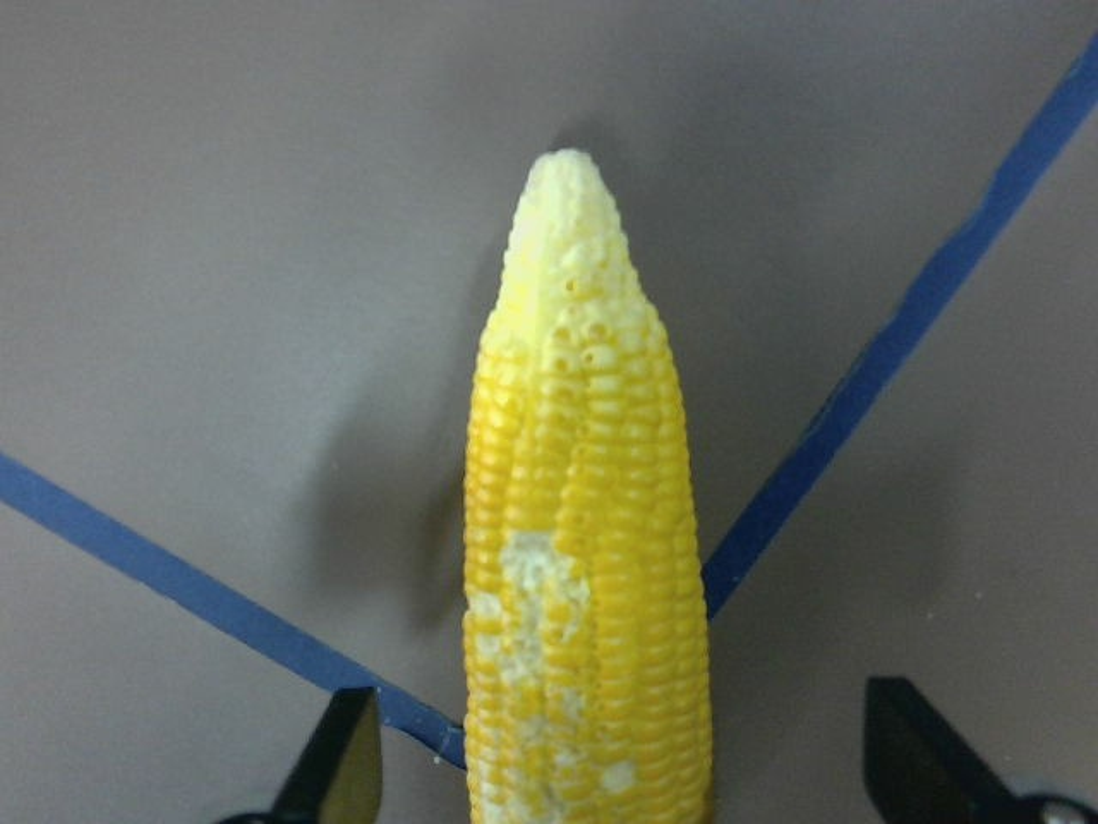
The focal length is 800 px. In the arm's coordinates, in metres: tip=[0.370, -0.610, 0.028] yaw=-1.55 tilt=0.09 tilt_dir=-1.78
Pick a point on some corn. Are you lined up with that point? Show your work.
Corn: pixel (589, 728)
Spot straight below the gripper: (615, 700)
Offset right in the image ~ -0.007 m
Offset up in the image ~ 0.003 m
Image right, in the arm's axes = (cos(yaw), sin(yaw)) = (cos(-1.55), sin(-1.55)) = (0.021, -1.000)
Image up, in the arm's axes = (-sin(yaw), cos(yaw)) = (1.000, 0.021)
Move = offset right * image right + offset up * image up = -0.007 * (0.021, -1.000) + 0.003 * (1.000, 0.021) = (0.003, 0.007) m
New position = tip + move = (0.370, -0.610) + (0.003, 0.007) = (0.373, -0.603) m
Distance to move = sqrt(0.003**2 + 0.007**2) = 0.008 m
Lined up (within 0.02 m)? 0.008 < 0.02, so yes
